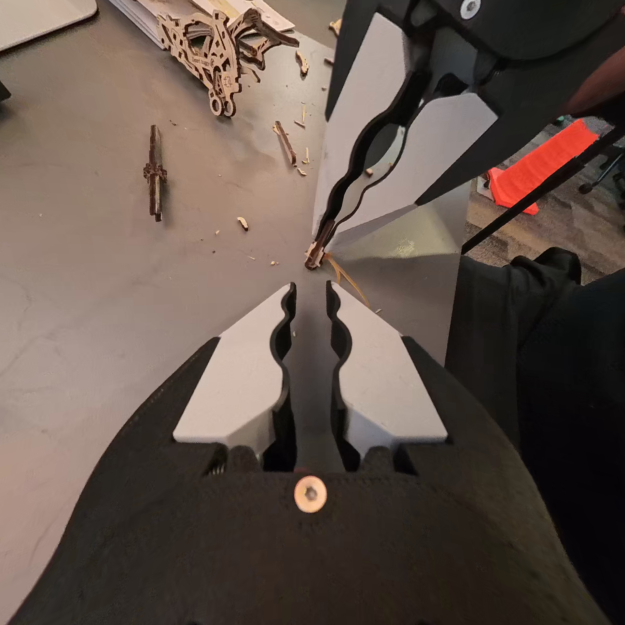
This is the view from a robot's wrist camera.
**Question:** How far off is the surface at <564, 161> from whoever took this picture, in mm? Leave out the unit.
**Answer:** 1336

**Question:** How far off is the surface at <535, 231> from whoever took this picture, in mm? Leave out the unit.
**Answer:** 1565

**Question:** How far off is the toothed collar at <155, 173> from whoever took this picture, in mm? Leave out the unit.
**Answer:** 175

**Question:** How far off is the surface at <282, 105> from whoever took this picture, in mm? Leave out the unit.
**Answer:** 258

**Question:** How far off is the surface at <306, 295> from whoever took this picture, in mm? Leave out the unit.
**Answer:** 184

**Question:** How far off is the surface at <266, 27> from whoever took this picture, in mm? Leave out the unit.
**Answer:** 199

